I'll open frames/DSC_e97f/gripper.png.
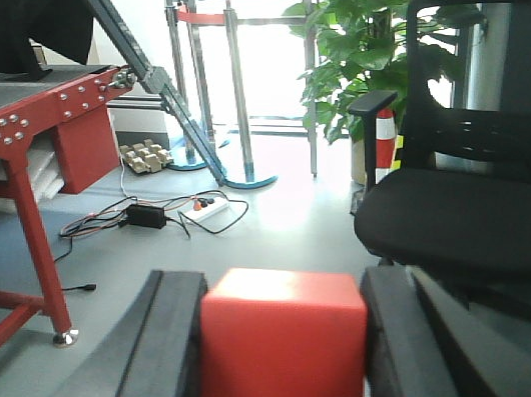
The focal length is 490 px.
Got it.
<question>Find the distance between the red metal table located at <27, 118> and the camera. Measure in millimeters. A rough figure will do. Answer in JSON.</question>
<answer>{"answer_mm": 1381}</answer>
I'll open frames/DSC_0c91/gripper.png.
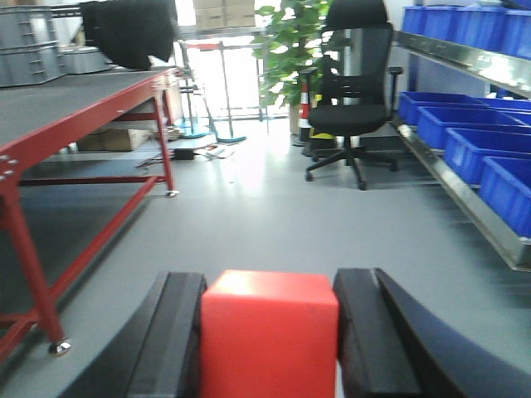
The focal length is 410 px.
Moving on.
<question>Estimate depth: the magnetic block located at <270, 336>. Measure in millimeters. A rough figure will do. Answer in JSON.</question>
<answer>{"answer_mm": 92}</answer>
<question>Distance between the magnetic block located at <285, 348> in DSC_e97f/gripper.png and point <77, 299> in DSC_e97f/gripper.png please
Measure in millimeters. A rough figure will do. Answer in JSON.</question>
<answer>{"answer_mm": 1868}</answer>
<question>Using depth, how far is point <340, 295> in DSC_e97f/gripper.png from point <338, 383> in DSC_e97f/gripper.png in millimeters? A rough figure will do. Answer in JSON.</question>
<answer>{"answer_mm": 16}</answer>
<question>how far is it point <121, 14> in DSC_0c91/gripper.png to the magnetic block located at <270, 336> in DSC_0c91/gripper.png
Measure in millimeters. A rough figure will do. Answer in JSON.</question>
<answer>{"answer_mm": 2837}</answer>
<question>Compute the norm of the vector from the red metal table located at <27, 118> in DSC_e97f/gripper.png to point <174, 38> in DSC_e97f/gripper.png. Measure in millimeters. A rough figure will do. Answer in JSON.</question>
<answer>{"answer_mm": 1238}</answer>
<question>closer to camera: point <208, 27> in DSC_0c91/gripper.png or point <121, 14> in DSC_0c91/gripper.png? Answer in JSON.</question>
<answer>{"answer": "point <121, 14> in DSC_0c91/gripper.png"}</answer>
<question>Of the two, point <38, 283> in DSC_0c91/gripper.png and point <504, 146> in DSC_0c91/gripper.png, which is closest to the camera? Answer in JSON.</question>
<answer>{"answer": "point <38, 283> in DSC_0c91/gripper.png"}</answer>
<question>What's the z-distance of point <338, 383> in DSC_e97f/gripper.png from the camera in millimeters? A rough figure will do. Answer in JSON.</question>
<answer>{"answer_mm": 93}</answer>
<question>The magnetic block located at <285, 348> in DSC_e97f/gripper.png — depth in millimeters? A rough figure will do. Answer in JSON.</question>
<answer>{"answer_mm": 92}</answer>
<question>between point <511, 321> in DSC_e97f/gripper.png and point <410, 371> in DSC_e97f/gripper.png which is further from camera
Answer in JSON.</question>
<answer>{"answer": "point <511, 321> in DSC_e97f/gripper.png"}</answer>
